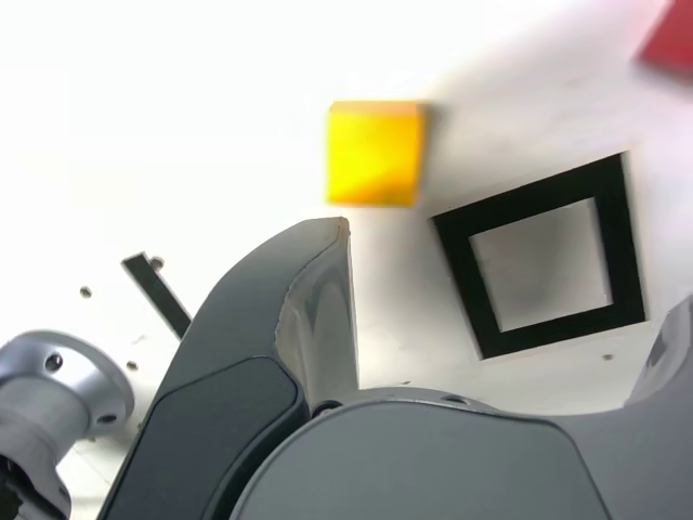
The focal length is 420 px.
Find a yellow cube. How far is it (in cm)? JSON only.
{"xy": [374, 135], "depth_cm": 17.3}
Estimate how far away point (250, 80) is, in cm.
20.7
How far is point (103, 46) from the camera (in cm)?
20.7
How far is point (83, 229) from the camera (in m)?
0.262
